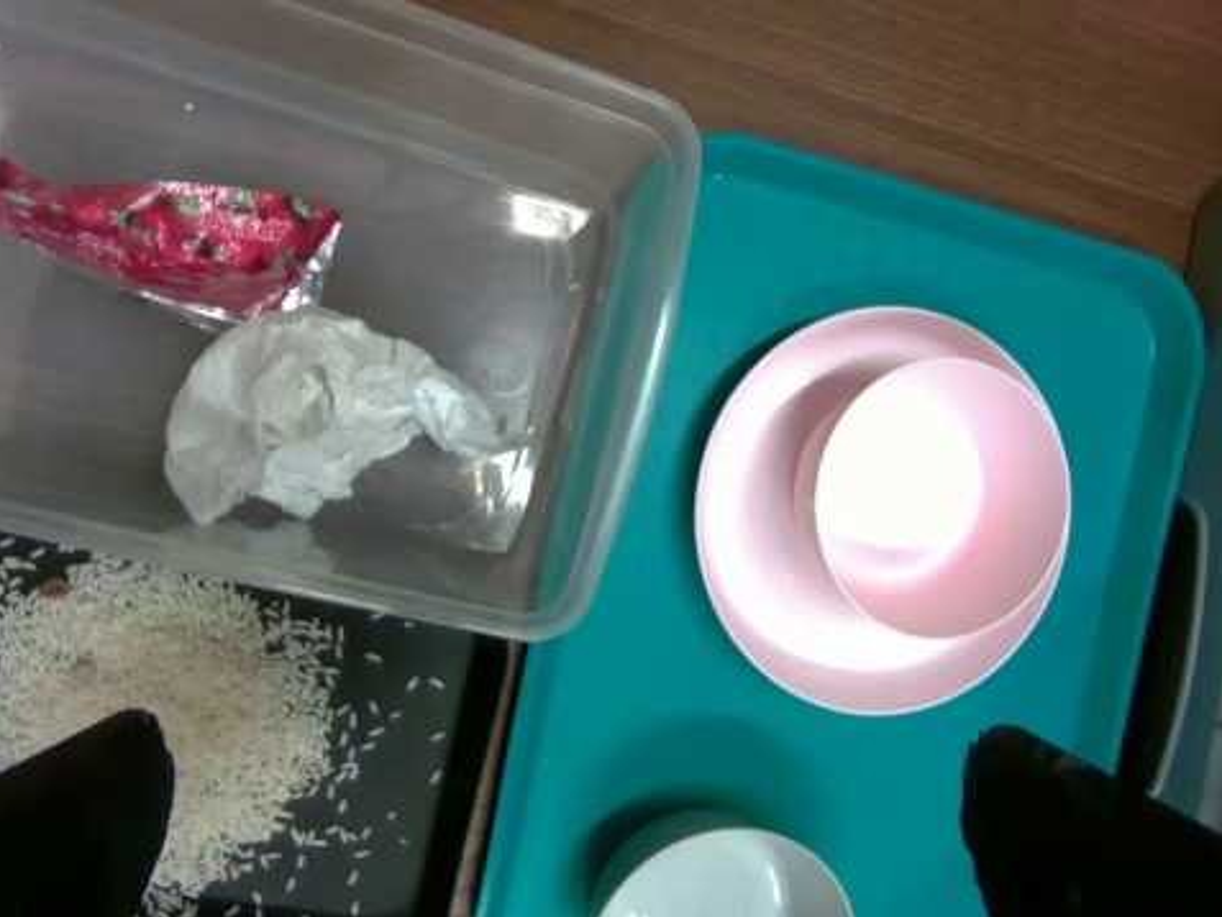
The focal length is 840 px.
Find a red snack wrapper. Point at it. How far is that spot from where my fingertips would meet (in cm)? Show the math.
Where the fingertips would meet: pixel (564, 757), depth ≈ 9.5 cm
Red snack wrapper: pixel (213, 247), depth ≈ 32.6 cm
Forward = object depth − fingertip depth = 32.6 − 9.5 = 23.1 cm
Right of the fingertips ≈ -14.0 cm
Down from the fingertips ≈ -11.9 cm
Straight-line distance = √(forward² + right² + down²) = √(23.1² + (-14.0)² + (-11.9)²) = 29.5 cm
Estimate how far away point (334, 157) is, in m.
0.35
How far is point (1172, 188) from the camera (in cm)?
42.7
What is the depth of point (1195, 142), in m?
0.43
